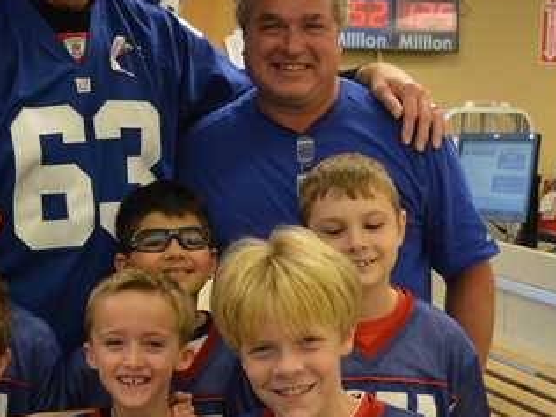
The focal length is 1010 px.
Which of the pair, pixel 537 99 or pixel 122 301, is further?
pixel 537 99

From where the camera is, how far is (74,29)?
5.98 ft

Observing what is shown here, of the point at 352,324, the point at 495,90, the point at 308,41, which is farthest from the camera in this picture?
the point at 495,90

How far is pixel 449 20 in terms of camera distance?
6136 mm

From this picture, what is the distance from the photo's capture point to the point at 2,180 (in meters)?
1.74

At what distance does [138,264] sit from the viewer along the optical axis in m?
1.65

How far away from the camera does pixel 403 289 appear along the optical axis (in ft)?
5.67

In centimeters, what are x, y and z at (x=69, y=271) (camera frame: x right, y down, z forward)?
(-36, 11, 175)

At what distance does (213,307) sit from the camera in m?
1.42

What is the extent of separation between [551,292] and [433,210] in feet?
4.45

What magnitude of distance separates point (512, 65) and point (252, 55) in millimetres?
4811

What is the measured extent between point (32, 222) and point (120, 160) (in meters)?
0.19

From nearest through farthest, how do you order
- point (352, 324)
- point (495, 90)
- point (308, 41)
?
point (352, 324)
point (308, 41)
point (495, 90)

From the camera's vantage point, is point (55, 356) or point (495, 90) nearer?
point (55, 356)

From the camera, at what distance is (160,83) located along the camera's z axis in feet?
6.21

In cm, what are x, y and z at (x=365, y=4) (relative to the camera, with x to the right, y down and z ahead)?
(49, -117, 595)

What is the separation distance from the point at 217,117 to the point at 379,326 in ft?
1.83

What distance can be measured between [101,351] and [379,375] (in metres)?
0.42

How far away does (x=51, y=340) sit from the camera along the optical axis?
64.3 inches

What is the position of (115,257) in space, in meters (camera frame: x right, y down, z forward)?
(-0.28, 0.09, 1.76)

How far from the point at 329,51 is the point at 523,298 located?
1743 millimetres

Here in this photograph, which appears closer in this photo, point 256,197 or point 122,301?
point 122,301

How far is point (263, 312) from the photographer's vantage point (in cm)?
136
